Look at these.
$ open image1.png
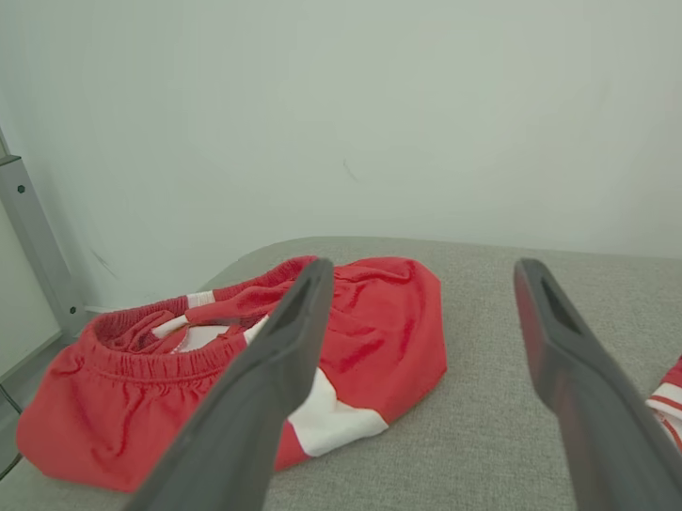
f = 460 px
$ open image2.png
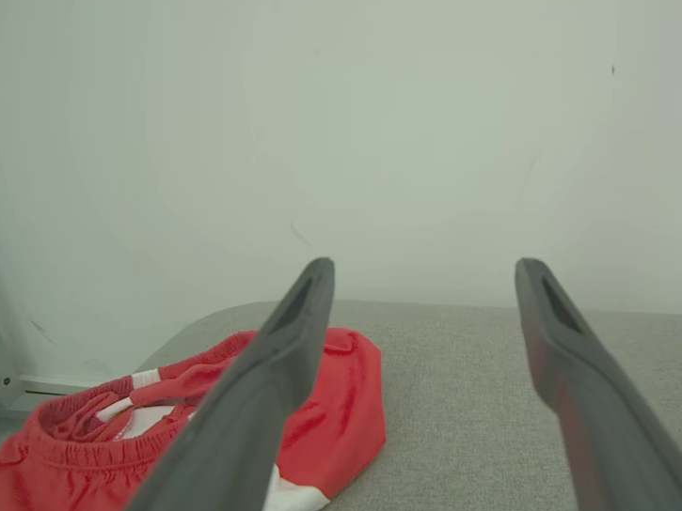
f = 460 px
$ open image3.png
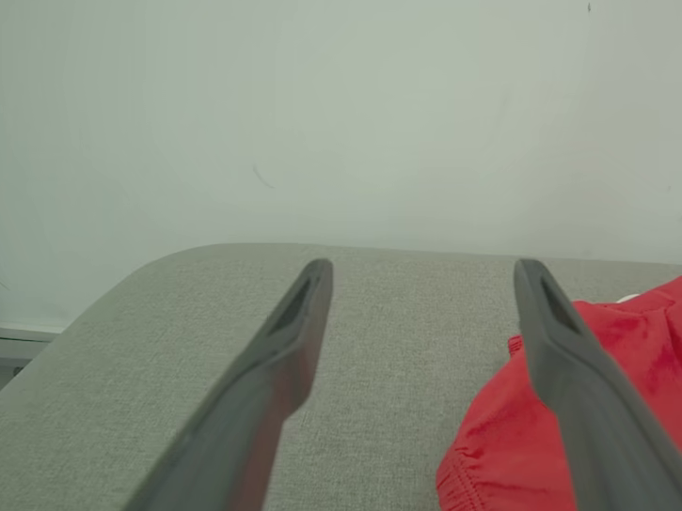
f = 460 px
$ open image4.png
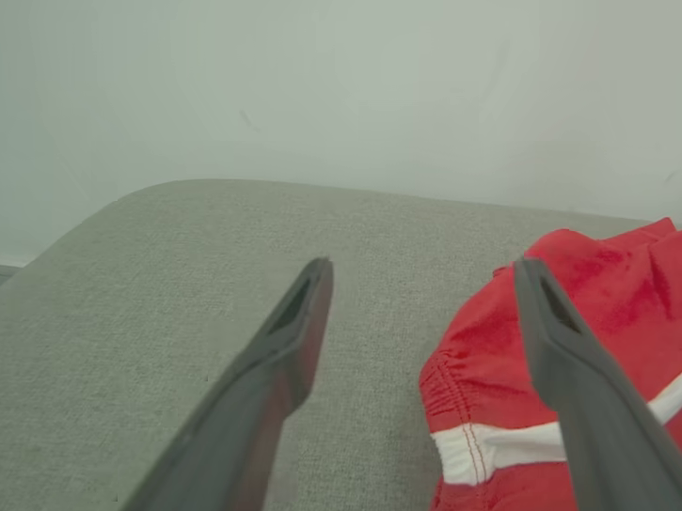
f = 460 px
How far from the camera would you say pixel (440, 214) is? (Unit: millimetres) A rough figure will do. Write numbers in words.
three hundred ninety-seven millimetres
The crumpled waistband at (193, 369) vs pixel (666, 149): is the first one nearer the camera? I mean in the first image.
yes
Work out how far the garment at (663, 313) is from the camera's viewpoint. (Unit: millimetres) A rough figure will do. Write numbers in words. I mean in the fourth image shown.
two hundred fourteen millimetres
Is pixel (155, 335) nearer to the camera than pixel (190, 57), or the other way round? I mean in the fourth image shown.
pixel (155, 335)
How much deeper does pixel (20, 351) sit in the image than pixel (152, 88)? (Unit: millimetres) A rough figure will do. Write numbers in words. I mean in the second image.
two hundred twenty-seven millimetres
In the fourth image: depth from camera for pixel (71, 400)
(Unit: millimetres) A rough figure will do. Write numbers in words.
two hundred forty-five millimetres
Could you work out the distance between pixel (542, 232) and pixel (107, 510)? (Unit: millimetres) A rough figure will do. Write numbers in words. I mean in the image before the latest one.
five hundred six millimetres
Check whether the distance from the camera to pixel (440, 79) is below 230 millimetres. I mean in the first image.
no
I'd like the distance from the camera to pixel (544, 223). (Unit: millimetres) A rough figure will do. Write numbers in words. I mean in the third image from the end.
five hundred thirty-one millimetres
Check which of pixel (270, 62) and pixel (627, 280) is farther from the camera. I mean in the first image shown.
pixel (270, 62)
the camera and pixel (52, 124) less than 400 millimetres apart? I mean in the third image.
no
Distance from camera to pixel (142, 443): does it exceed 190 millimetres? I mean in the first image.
yes
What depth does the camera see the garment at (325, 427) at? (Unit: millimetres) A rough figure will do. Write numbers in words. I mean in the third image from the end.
two hundred seventy-seven millimetres
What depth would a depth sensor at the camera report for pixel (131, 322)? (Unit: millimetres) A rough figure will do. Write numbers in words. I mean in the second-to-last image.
three hundred seventy-six millimetres
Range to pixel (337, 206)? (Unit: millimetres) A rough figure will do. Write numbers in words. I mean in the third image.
five hundred eighty-eight millimetres
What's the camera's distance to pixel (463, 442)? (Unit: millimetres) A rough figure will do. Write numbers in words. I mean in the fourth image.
one hundred fifty-six millimetres
